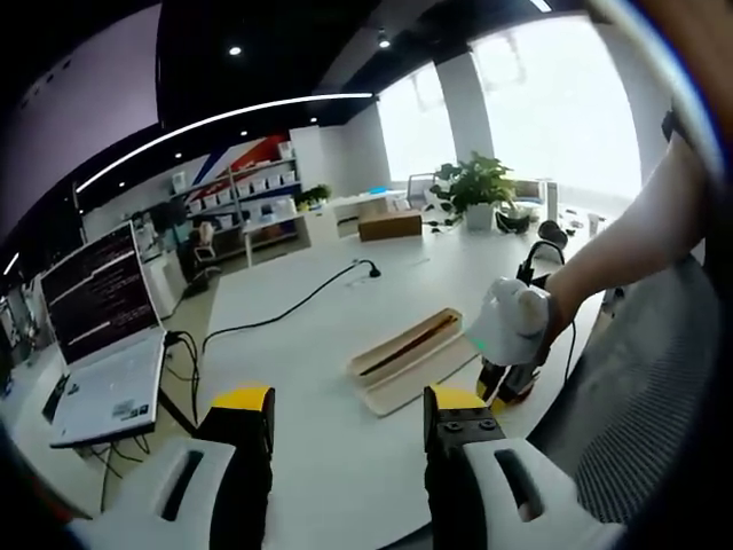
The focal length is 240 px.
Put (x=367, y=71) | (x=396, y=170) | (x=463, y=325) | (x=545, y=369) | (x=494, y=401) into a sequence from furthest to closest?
(x=396, y=170) > (x=367, y=71) > (x=463, y=325) > (x=545, y=369) > (x=494, y=401)

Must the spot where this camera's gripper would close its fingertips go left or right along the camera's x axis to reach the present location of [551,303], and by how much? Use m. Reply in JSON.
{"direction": "right", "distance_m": 0.188}

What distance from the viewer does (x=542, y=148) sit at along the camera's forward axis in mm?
1698

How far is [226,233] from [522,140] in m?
5.435

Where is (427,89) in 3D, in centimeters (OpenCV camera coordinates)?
(101.8, -284.5, 274.5)

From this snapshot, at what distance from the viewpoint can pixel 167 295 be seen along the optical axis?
9.098 feet

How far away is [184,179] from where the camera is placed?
13.763 ft

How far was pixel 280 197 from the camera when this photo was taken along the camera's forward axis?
4.944 metres

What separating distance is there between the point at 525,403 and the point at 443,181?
1.066 m

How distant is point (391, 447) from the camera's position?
25.2 centimetres

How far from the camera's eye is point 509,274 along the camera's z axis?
1.958 feet

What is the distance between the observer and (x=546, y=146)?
1.637m

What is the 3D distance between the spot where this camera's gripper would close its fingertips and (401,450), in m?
0.211

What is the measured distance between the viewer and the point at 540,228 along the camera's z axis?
0.711 meters

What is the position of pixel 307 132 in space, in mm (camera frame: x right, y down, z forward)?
(-1253, -3450, 4904)

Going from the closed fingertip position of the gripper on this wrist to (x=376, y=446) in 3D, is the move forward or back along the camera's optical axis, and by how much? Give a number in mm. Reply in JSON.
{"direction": "forward", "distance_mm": 133}

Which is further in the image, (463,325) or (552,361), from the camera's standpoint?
(463,325)

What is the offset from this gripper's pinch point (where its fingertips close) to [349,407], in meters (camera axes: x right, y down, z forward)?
(-0.013, 0.143, 0.203)

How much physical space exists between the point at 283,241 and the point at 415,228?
13.529 feet

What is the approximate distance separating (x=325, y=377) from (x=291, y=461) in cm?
16.8

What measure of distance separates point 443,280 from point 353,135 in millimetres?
5543

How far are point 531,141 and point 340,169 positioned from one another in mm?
4553

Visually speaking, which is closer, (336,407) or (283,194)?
(336,407)

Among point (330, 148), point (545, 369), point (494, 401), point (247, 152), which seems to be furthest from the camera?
point (330, 148)

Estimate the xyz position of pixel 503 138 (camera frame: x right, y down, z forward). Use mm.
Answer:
(1627, -1594, 2064)

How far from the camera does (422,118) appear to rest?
3148 mm

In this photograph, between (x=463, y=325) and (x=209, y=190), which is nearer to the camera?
(x=463, y=325)
